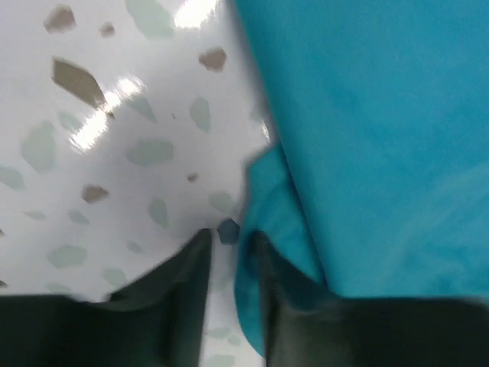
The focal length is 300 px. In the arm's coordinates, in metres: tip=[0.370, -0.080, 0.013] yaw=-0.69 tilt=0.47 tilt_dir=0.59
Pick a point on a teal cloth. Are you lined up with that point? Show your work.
Teal cloth: pixel (377, 83)
Spot straight below the gripper: (231, 230)
Offset right in the image ≈ 0.069 m
Offset up in the image ≈ 0.071 m
Image right, in the arm's axes = (cos(yaw), sin(yaw)) = (cos(-0.69), sin(-0.69)) = (0.771, -0.637)
Image up, in the arm's axes = (-sin(yaw), cos(yaw)) = (0.637, 0.771)
Move = offset right × image right + offset up × image up = 0.069 × (0.771, -0.637) + 0.071 × (0.637, 0.771) = (0.098, 0.011) m
New position = tip + move = (0.370, -0.080) + (0.098, 0.011) = (0.468, -0.069) m
Distance to move = √(0.098² + 0.011²) = 0.099 m
Lined up (within 0.02 m)? 0.099 ≥ 0.02, so no
